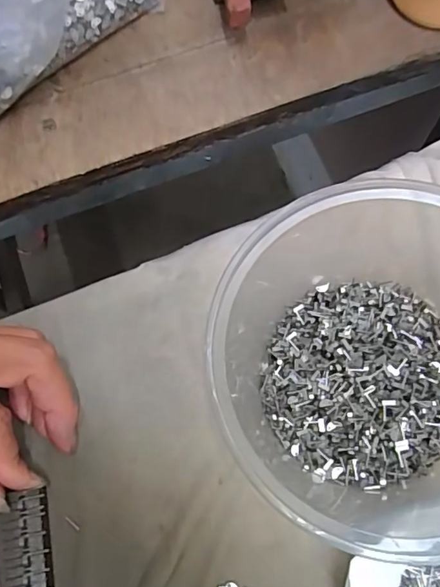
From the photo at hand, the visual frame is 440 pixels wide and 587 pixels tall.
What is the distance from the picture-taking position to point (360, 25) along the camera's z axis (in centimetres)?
28.5

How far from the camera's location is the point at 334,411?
235 mm

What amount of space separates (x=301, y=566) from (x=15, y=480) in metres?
0.135

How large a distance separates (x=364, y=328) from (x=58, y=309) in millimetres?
163

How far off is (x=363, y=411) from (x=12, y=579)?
174 millimetres

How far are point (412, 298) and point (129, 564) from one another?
7.31 inches

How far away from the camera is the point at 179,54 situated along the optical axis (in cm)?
28.4

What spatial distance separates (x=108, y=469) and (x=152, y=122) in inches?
7.03

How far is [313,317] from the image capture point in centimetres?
24.8

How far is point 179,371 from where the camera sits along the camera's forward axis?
252 millimetres

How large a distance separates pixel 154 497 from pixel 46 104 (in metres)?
0.212

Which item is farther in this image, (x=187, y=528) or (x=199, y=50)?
(x=199, y=50)

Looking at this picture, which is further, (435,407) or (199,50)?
(199,50)

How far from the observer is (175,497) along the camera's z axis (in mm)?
232

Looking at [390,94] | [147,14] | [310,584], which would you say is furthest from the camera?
[390,94]

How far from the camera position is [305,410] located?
0.240 metres

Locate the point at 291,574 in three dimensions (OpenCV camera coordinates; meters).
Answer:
(0.033, 0.128, 0.217)

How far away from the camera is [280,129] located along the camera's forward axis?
327 millimetres

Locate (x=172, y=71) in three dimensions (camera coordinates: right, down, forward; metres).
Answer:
(-0.025, -0.119, 0.281)

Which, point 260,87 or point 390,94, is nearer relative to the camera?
point 260,87

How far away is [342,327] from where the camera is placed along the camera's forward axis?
242mm

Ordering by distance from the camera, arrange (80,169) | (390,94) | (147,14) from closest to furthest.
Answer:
1. (80,169)
2. (147,14)
3. (390,94)

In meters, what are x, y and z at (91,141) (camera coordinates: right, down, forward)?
(-0.067, -0.079, 0.272)
